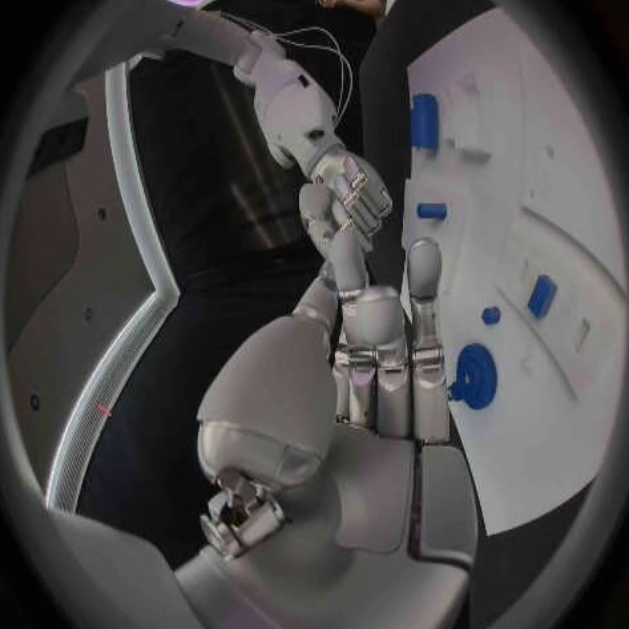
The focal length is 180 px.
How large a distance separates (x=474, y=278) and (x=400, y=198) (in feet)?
0.826

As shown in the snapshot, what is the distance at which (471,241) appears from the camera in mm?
147

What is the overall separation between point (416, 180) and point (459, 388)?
262mm

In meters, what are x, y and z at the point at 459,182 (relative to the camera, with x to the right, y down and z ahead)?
(0.169, -0.125, 0.146)

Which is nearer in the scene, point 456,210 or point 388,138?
point 456,210

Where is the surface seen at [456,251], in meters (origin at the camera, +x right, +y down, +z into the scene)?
(0.173, -0.062, 0.172)

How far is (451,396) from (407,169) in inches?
13.03

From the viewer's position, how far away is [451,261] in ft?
0.598

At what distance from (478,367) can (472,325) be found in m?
0.045

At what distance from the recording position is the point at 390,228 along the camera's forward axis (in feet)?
1.415

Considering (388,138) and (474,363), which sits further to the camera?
(388,138)

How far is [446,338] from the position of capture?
8.65 inches

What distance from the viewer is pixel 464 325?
17.5 cm

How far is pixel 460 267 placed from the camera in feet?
0.569

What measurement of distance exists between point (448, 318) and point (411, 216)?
0.155m

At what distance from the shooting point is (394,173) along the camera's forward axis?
1.134 feet

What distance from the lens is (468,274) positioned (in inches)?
6.29

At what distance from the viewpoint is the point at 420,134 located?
165mm

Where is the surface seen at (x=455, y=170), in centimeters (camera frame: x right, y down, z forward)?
(16.8, -14.0, 14.8)

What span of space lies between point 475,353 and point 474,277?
0.222 ft
